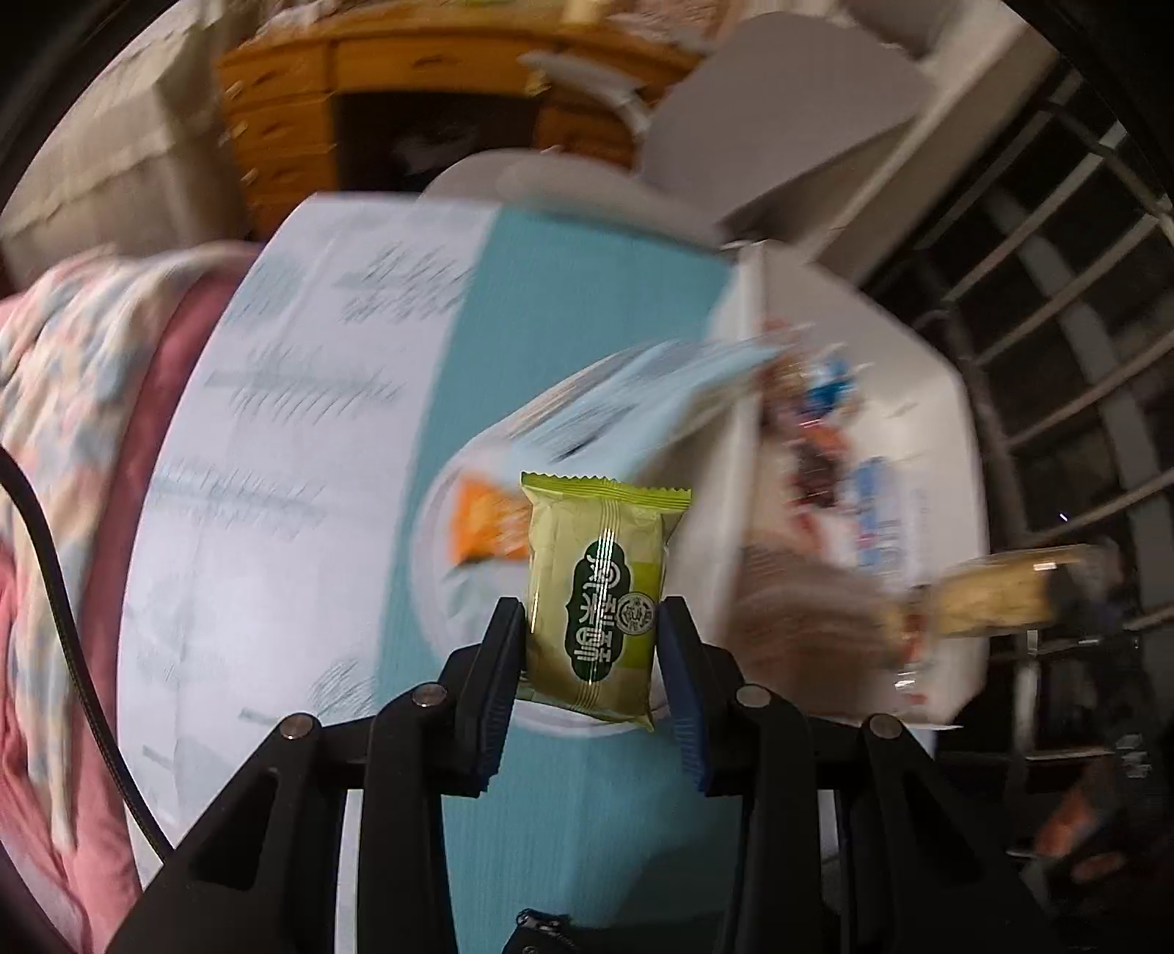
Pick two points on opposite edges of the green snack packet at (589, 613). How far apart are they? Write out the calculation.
Physical size ≈ 6.6 cm
Endpoints: (576, 712), (607, 479)
Apparent size = √((607 - 576)² + (712 - 479)²) = 235 px
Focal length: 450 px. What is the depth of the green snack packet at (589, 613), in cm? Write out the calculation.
Distance = focal length × physical size / apparent size = 450 × 6.6 / 235 = 12.6 cm
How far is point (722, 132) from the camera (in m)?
0.466
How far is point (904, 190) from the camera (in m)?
0.319
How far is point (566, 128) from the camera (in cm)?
72.8
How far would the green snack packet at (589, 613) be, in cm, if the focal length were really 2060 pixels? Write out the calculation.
Distance = focal length × physical size / apparent size = 2060 × 6.6 / 235 = 57.9 cm
